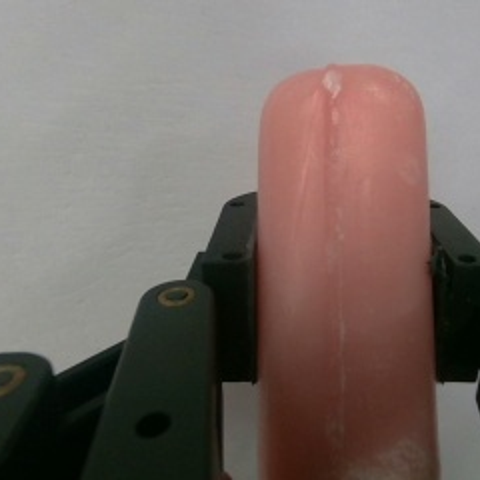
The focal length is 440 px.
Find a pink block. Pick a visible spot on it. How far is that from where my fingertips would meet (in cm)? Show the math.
Where the fingertips would meet: at (323, 221), depth ≈ 10.8 cm
Pink block: at (343, 221), depth ≈ 7.7 cm
Forward = object depth − fingertip depth = 7.7 − 10.8 = -3.1 cm
Right of the fingertips ≈ 0.2 cm
Down from the fingertips ≈ 0.1 cm
Total distance = √(forward² + right² + down²) = √((-3.1)² + 0.2² + 0.1²) = 3.1 cm
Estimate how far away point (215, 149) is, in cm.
12.4
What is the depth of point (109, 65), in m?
0.124
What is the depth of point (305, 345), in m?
0.076
